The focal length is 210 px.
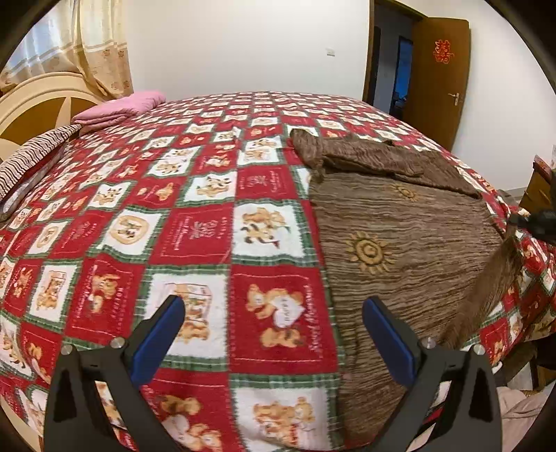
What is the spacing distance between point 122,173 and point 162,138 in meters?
0.21

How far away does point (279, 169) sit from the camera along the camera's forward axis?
323mm

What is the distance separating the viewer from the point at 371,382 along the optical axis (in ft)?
0.42

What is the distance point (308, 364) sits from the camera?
0.14 m

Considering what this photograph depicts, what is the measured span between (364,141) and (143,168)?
49.9 cm

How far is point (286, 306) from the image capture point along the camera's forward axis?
17.1cm

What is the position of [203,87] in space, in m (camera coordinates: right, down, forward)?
(-0.681, -1.488, 1.659)

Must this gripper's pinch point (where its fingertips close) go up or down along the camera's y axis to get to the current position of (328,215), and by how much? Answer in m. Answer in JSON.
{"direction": "up", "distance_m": 0.060}

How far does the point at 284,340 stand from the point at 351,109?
998 millimetres

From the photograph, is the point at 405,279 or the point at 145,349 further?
the point at 405,279

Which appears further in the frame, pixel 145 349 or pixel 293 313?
pixel 293 313

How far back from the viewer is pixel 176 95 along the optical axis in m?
1.63

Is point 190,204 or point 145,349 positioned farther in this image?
point 190,204

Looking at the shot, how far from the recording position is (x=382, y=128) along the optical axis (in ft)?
1.97

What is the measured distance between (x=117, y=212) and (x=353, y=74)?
260.8 cm

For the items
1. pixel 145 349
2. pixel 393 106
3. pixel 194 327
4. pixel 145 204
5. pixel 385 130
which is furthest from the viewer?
pixel 393 106

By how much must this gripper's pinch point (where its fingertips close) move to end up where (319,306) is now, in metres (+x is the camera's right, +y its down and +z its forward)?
(0.041, 0.025, 0.041)

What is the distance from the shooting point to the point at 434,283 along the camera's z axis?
0.18 metres

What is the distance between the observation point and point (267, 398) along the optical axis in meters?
0.12

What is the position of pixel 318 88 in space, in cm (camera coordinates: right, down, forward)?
(51.1, -161.3, 185.9)

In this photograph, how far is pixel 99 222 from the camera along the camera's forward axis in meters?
0.22

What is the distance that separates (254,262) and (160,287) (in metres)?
0.09

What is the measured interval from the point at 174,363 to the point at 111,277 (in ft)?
0.35

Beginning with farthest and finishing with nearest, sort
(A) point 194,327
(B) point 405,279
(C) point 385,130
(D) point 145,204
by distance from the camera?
(C) point 385,130, (D) point 145,204, (B) point 405,279, (A) point 194,327

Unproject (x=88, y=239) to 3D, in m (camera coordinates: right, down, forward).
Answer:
(-0.235, 0.003, 0.198)

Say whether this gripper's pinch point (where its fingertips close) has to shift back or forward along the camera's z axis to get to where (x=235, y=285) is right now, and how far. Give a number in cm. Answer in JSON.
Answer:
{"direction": "forward", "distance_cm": 5.1}

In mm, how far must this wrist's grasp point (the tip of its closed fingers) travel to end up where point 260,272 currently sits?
61
